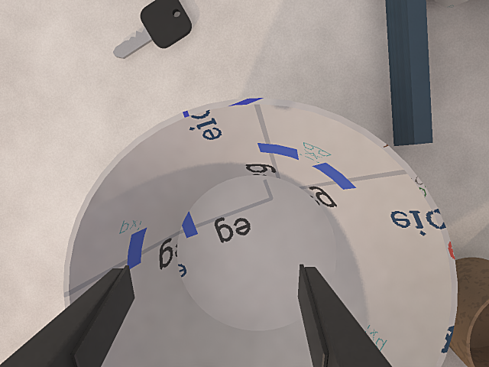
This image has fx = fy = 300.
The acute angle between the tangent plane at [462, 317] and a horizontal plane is 88 degrees.
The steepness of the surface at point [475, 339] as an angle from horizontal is 0 degrees.
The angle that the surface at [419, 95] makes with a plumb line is 90 degrees.
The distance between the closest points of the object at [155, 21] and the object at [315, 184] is 6.6 cm.
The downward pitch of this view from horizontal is 84 degrees.
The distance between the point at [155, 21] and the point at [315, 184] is 11.7 cm.
